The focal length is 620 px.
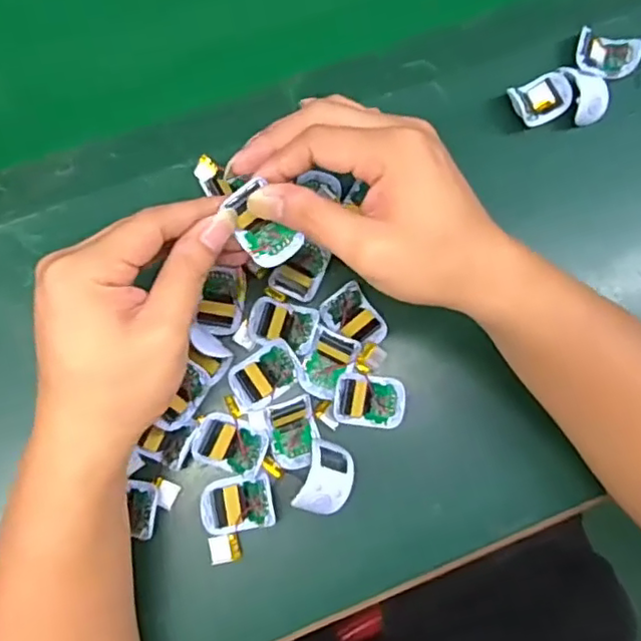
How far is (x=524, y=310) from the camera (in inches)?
12.23

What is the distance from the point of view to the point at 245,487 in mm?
378

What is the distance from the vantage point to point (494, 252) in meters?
0.301

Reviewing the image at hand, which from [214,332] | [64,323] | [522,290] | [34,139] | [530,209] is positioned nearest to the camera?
[64,323]

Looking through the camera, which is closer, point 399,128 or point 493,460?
point 399,128

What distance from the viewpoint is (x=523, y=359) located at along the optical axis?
1.132 ft

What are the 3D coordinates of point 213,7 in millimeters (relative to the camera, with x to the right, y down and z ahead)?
(-112, -327, 621)

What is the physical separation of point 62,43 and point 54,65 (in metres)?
0.024

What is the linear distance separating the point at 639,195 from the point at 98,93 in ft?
1.609

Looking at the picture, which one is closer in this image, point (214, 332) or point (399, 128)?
point (399, 128)

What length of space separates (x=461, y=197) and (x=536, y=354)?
99mm

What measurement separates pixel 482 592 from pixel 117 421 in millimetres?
336

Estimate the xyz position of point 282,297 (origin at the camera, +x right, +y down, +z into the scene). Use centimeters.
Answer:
(-2.4, -1.6, 39.4)

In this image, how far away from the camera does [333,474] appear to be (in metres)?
0.370

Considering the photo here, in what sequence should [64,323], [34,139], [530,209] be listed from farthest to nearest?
1. [34,139]
2. [530,209]
3. [64,323]

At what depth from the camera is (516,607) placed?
0.483 meters

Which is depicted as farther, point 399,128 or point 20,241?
point 20,241

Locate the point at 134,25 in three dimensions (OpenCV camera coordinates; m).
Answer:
(-0.186, -0.298, 0.601)

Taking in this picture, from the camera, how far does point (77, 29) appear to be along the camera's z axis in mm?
578

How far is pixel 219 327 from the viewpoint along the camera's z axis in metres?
0.389

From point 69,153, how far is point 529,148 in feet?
1.051

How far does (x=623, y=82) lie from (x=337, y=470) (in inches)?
13.47

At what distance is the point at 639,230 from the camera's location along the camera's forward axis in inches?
16.67
